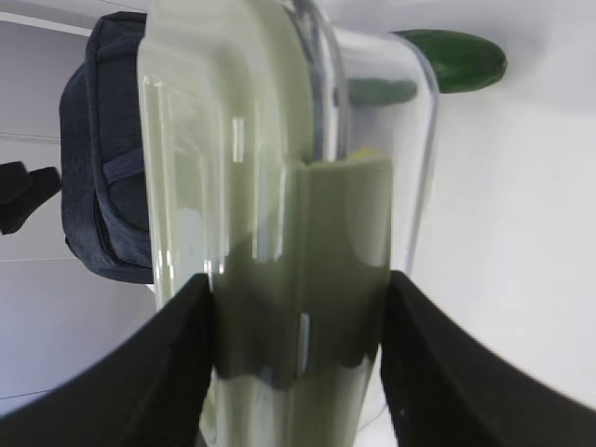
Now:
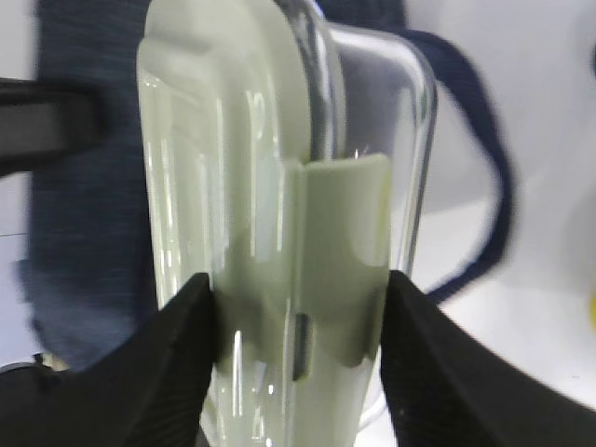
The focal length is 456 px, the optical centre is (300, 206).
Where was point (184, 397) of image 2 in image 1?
on the gripper
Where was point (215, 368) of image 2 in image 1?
moved
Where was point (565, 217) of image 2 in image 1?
hidden
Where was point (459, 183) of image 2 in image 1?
hidden
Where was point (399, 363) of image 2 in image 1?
on the gripper
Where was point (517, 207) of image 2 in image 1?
hidden
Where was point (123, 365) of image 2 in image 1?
on the gripper
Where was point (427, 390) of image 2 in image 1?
on the gripper
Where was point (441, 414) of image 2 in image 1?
on the gripper
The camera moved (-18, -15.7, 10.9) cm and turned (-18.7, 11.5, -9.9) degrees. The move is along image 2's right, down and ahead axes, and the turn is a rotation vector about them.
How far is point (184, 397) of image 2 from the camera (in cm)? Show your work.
Same point in image 1: it moves with the camera, so can't triangulate
Estimated depth ≈ 8.9 cm
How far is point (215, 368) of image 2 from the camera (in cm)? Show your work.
Same point in image 1: it moved, so can't triangulate
Estimated depth ≈ 11.5 cm
